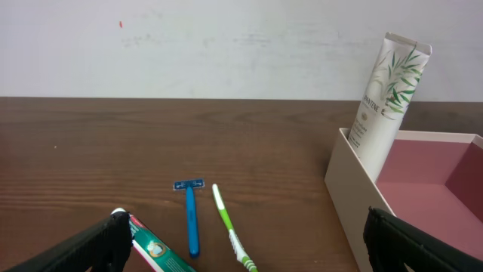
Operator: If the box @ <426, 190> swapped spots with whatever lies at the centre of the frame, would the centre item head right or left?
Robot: right
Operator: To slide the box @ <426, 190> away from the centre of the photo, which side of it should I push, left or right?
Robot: left
